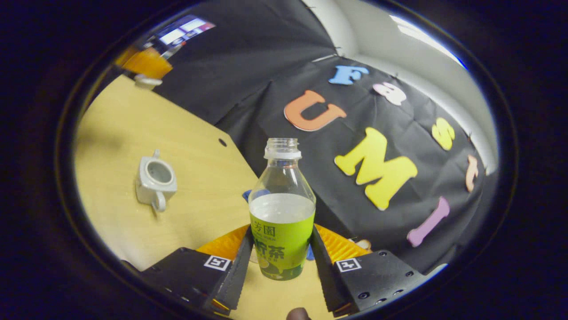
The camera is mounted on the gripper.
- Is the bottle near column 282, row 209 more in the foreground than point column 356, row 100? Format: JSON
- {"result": true}
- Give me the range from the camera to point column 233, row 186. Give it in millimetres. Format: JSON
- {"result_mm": 477}
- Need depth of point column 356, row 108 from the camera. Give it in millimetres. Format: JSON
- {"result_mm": 681}
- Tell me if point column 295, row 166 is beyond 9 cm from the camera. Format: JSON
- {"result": true}
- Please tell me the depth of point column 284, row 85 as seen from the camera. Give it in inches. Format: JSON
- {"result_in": 34.2}
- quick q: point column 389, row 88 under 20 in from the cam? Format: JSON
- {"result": false}
